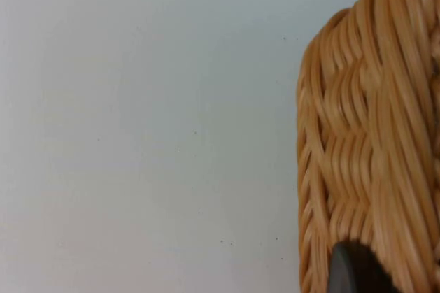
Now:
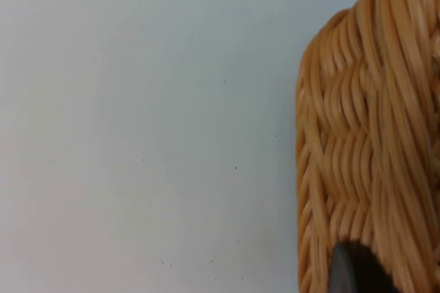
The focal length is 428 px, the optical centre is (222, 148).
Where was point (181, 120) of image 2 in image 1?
[236, 89]
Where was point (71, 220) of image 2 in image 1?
[124, 201]
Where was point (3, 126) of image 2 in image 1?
[50, 108]
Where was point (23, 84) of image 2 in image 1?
[67, 64]
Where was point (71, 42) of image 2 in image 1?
[112, 14]
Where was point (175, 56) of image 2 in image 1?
[226, 19]
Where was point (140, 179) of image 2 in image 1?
[194, 155]
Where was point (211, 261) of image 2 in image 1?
[276, 240]
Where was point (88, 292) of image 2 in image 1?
[146, 273]
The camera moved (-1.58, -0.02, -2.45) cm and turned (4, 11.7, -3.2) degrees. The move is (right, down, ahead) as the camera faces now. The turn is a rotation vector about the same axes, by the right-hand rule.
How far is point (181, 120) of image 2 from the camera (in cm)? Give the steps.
In image 1: (236, 89)
Lens distortion: small
Corrected for the turn = (236, 89) rotated by (-4, -11.7, 3.2) degrees = (151, 117)
Shift in x = 151 − 181 = -30 px
Pixels from centre = 151 − 222 = -71 px
Depth = (focal length × move right − pixels from centre × move ahead) ÷ shift = (428 × (-1.58) − (-71) × (-2.45)) ÷ (-30) = (-676.24 − 173.95) ÷ (-30) = -850.19 ÷ (-30) = 28.3 cm
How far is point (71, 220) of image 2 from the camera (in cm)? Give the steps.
In image 1: (124, 201)
Lens distortion: small
Corrected for the turn = (124, 201) rotated by (-4, -11.7, 3.2) degrees = (20, 228)
Shift in x = 20 − 71 = -51 px
Pixels from centre = 20 − 222 = -202 px
Depth = (focal length × move right − pixels from centre × move ahead) ÷ shift = (428 × (-1.58) − (-202) × (-2.45)) ÷ (-51) = (-676.24 − 494.9) ÷ (-51) = -1171.14 ÷ (-51) = 23.0 cm
